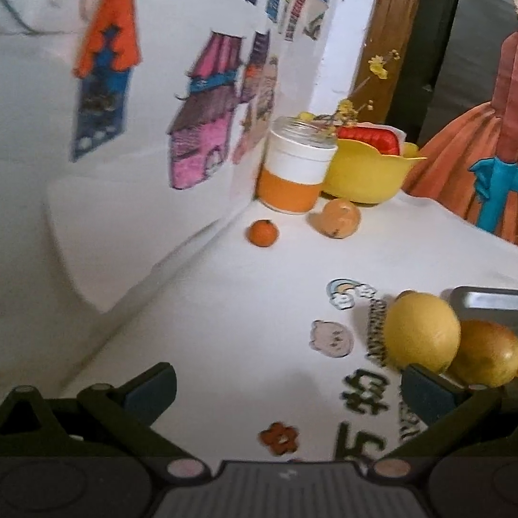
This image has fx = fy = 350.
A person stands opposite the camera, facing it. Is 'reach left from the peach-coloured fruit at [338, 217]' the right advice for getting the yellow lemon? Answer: yes
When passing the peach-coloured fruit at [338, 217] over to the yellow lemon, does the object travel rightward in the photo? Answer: yes
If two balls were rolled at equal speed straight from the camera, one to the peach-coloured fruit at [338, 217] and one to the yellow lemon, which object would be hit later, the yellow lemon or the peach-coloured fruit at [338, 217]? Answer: the peach-coloured fruit
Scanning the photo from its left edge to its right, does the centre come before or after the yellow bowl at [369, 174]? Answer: before
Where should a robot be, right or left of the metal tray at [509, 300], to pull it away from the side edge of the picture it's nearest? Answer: left
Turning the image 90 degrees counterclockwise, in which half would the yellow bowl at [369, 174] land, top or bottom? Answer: top
